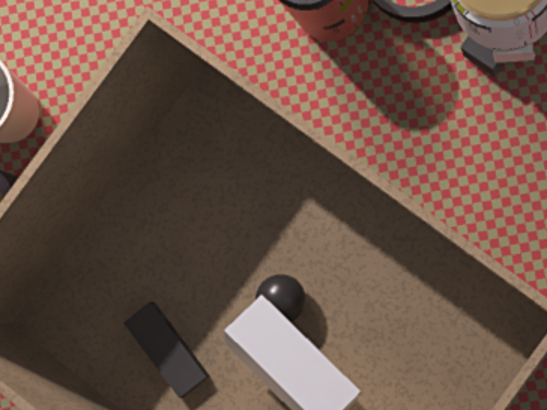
Prompt: In this picture, how far from the camera is the block at (167, 349)?
Options: 2.55 meters | 1.21 meters
Response: 1.21 meters

Prompt: In this picture, how far from the camera is point (62, 159)?
Options: 1.78 meters | 1.12 meters
Response: 1.12 meters

Prompt: In this picture, how far from the camera is point (33, 313)?
Options: 0.85 meters | 0.38 meters | 1.25 meters | 0.57 meters
Response: 1.25 meters

Prompt: In this picture, how far from the camera is point (406, 173)?
Options: 1.20 meters | 2.09 meters | 3.63 meters | 6.32 meters
Response: 1.20 meters

Prompt: In this picture, how far from the camera is point (178, 332)?
Options: 5.35 meters | 2.56 meters | 1.22 meters | 0.59 meters
Response: 1.22 meters

